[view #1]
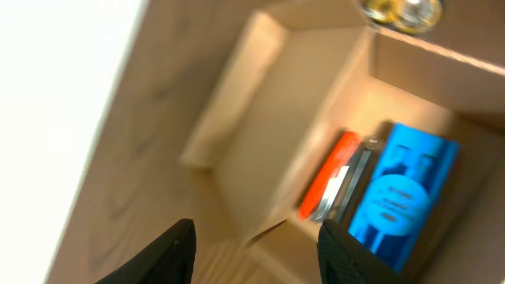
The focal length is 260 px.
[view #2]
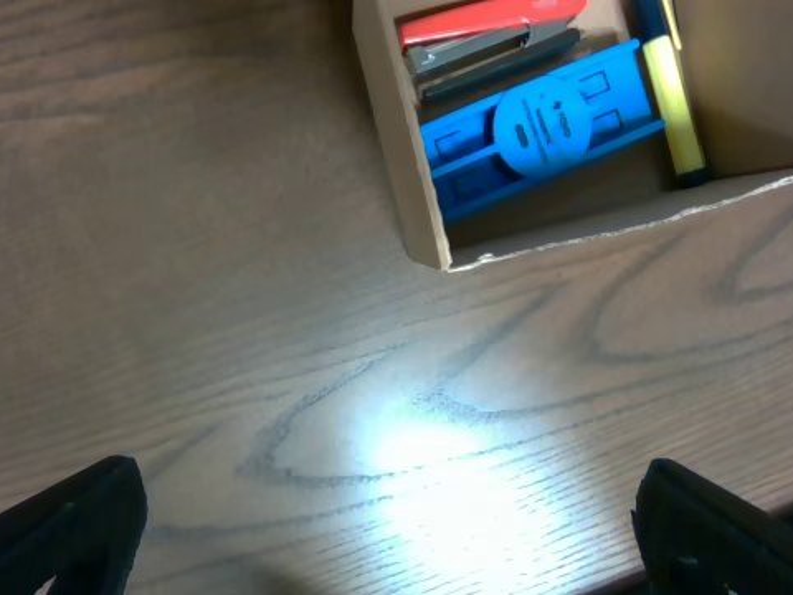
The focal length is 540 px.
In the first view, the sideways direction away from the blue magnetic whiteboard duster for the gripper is left.
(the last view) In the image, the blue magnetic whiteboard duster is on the right.
